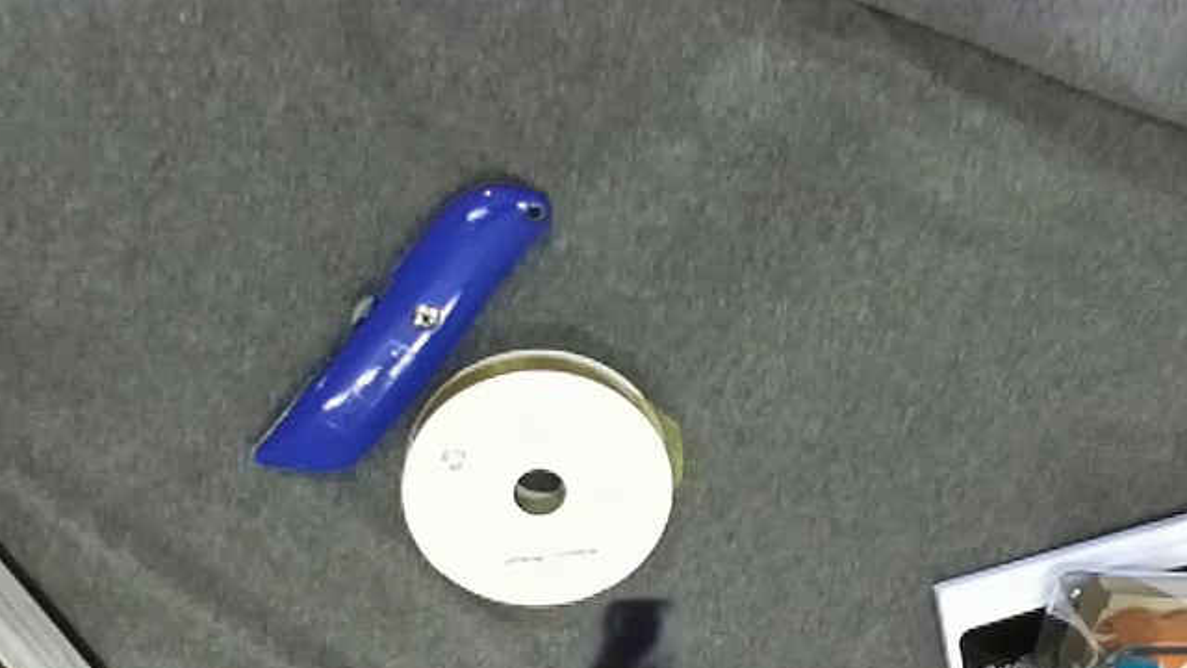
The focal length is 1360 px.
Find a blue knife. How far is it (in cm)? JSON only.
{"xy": [405, 327], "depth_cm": 48.5}
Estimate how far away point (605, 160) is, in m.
0.484
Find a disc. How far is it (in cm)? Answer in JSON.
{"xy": [486, 514], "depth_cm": 52.0}
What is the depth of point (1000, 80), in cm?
49.9
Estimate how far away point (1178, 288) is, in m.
0.557
